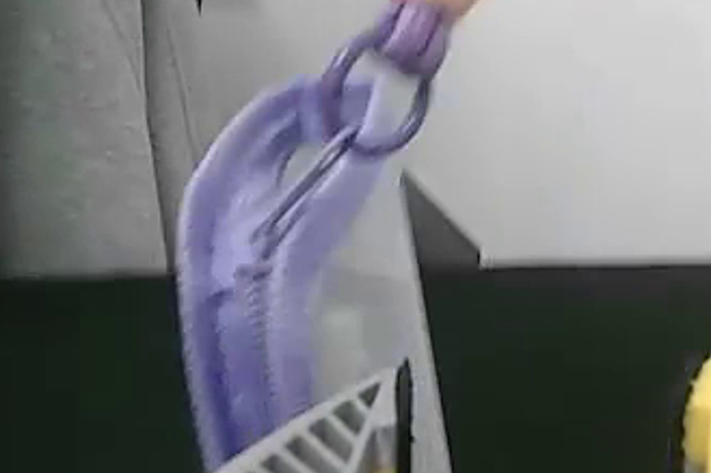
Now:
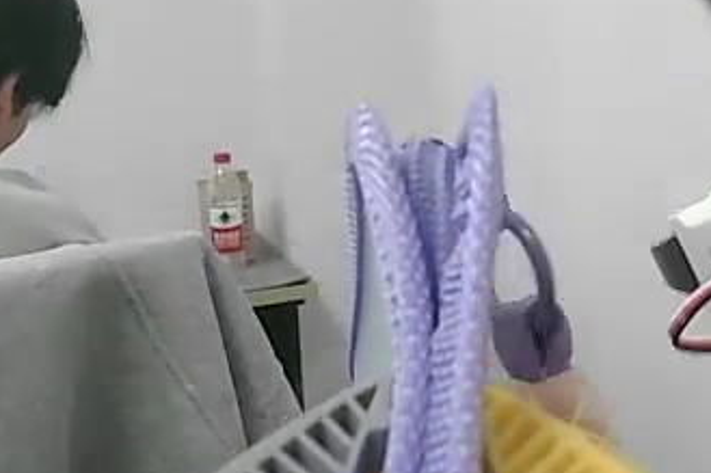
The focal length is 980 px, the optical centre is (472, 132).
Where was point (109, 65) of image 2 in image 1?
out of view
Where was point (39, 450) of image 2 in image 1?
out of view
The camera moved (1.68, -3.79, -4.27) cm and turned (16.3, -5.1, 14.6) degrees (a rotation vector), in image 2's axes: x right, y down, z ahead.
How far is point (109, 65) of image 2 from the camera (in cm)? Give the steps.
Match in image 1: out of view, so can't triangulate
Estimated depth ≈ 210.1 cm
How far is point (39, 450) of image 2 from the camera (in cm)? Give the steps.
Match in image 1: out of view, so can't triangulate
Estimated depth ≈ 54.5 cm
